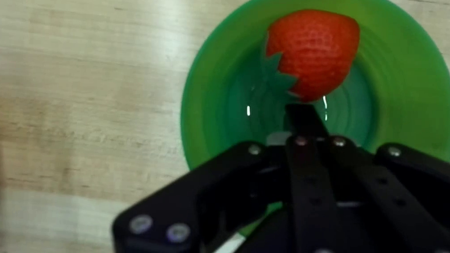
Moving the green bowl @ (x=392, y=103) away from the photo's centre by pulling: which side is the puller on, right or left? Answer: right
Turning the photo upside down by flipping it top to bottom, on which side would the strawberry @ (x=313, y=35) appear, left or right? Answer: right
